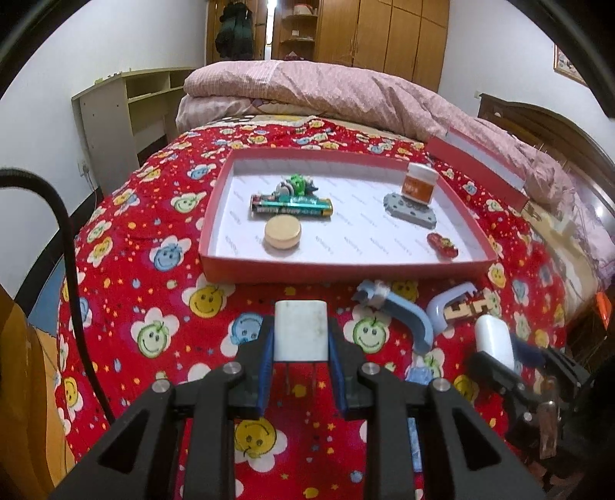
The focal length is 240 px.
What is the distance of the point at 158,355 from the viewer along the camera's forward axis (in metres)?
0.14

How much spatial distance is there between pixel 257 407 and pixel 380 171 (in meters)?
0.30

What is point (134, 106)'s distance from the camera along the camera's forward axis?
95.5cm

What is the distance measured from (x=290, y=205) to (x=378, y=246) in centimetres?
9.0

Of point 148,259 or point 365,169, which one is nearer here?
point 148,259

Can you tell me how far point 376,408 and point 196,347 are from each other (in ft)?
0.42

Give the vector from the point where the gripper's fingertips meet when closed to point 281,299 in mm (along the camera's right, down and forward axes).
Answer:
(-12, -8, 43)

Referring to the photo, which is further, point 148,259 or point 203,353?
point 148,259

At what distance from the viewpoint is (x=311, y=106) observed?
0.63 metres

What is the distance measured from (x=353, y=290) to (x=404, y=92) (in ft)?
2.79

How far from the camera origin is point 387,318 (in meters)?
0.17

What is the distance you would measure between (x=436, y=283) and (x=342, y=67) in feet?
2.88

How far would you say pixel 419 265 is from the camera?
0.534ft

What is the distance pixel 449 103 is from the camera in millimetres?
602

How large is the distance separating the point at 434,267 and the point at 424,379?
8.8 centimetres

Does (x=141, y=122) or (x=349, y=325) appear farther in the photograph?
(x=141, y=122)

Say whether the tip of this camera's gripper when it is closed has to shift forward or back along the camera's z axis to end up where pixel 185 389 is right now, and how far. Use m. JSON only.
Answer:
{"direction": "back", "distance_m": 0.063}

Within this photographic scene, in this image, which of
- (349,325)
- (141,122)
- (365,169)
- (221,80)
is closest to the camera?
(349,325)

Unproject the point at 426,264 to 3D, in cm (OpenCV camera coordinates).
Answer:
(9.9, 0.2, 16.3)

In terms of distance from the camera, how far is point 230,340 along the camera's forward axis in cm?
15.1

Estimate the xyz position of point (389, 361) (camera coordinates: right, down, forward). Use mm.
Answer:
(65, 71, 150)

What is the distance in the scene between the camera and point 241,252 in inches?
7.56

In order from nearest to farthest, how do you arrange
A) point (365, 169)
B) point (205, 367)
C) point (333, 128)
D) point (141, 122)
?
point (205, 367) → point (365, 169) → point (333, 128) → point (141, 122)

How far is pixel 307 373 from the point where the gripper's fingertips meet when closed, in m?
0.04

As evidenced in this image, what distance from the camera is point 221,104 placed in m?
0.61

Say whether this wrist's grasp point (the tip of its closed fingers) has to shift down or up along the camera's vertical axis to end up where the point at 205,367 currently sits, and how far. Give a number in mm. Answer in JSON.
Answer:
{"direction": "down", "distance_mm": 35}

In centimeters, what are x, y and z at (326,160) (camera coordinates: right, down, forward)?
(3.5, -12.7, 27.3)
